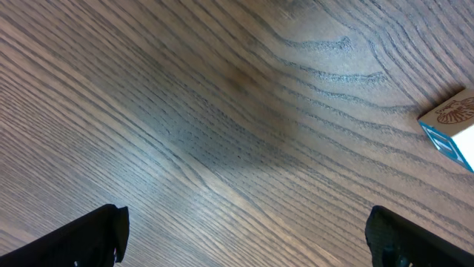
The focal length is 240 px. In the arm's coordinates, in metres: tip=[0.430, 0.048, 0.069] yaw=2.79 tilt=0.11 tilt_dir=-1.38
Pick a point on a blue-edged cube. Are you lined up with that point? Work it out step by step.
Blue-edged cube: at (452, 122)
Spot straight below the gripper: (242, 144)
Error right in the picture ≈ 0.113 m
Error up in the picture ≈ 0.028 m
Picture right, in the arm's axes = (cos(yaw), sin(yaw)) = (cos(2.79), sin(2.79)) = (-0.939, 0.344)
Picture up, in the arm's axes = (-sin(yaw), cos(yaw)) = (-0.344, -0.939)
Move = error right * picture right + error up * picture up = 0.113 * (-0.939, 0.344) + 0.028 * (-0.344, -0.939) = (-0.116, 0.013) m
Goal = tip + move = (0.430, 0.048) + (-0.116, 0.013) = (0.314, 0.061) m
Length of the move = sqrt((-0.116)^2 + 0.013^2) = 0.117 m
Lined up (within 0.02 m)? 0.117 >= 0.02, so no
